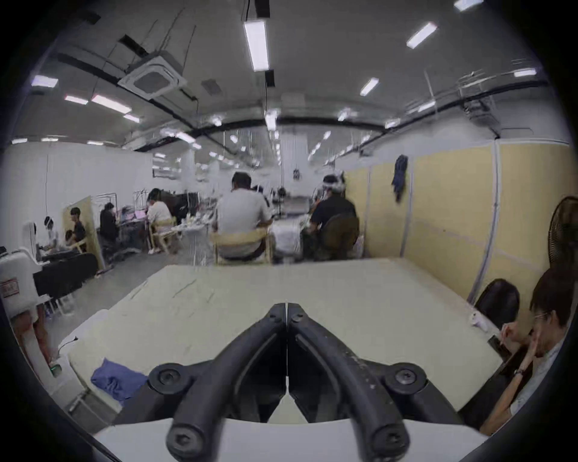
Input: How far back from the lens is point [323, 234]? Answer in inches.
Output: 66.8 in.
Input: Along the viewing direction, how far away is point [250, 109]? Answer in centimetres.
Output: 526.4 cm.
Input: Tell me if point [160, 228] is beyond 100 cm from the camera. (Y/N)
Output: Y.
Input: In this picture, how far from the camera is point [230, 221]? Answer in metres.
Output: 1.363 m.
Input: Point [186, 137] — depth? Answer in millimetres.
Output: 4979 mm.
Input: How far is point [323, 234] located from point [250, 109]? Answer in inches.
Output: 240.7 in.
